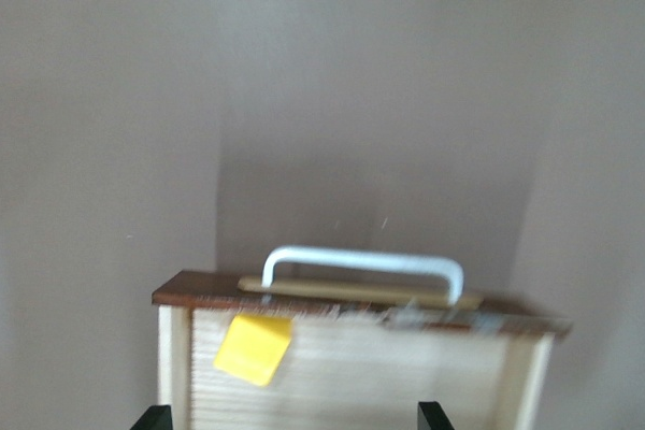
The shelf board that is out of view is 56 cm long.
**Question:** Robot, is the point @ (354, 419) under 70 cm from your finger tips? Write 1 for yes and 0 for no.
**Answer:** 1

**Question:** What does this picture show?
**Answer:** A blurry view of a pale wooden drawer or box with a dark brown edge, a light curved handle and a yellow square on it, against a plain greyish surface.

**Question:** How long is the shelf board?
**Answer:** The shelf board is 56 cm long.

**Question:** What's the distance from the claw tips to the point @ (254, 347) (cm)? Round it.
**Answer:** 18 cm

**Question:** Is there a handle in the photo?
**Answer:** Yes, there is.

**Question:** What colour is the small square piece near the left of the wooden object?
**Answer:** It is yellow.

